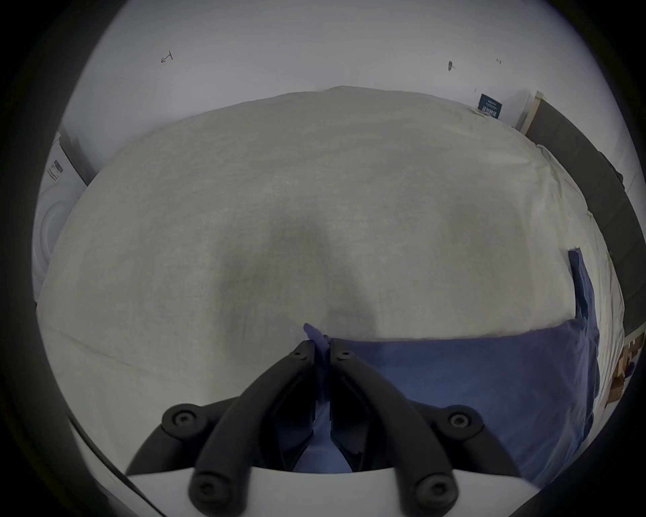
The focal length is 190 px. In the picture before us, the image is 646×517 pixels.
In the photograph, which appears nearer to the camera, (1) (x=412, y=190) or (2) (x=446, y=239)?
(2) (x=446, y=239)

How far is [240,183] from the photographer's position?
0.599 ft

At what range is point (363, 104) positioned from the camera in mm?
328

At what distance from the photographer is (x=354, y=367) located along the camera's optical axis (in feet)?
0.251

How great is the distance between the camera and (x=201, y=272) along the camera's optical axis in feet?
0.435

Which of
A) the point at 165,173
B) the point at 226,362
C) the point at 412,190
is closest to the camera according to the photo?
the point at 226,362

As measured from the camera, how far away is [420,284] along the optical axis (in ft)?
0.419

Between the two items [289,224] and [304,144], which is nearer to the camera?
[289,224]

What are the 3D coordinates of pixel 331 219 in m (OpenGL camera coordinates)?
(0.007, 0.033, -0.156)

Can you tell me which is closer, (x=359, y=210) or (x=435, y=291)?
(x=435, y=291)

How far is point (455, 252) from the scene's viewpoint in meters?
0.140

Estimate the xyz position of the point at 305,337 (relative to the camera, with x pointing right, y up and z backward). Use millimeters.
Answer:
(-11, -48, -112)

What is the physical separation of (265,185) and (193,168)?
0.454 feet

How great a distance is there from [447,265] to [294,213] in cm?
13.5

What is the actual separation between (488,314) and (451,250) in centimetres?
6.5

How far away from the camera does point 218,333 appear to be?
0.111 metres

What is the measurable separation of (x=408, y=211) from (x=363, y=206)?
0.043 metres

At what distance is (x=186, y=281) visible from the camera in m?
0.128

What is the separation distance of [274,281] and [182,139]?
0.421 meters

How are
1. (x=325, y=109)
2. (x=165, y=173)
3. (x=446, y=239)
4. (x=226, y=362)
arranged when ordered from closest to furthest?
1. (x=226, y=362)
2. (x=446, y=239)
3. (x=165, y=173)
4. (x=325, y=109)

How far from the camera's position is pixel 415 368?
10.3 cm

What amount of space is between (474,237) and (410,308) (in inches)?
4.22

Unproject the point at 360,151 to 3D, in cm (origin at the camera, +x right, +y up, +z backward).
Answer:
(4.6, 13.2, -20.9)
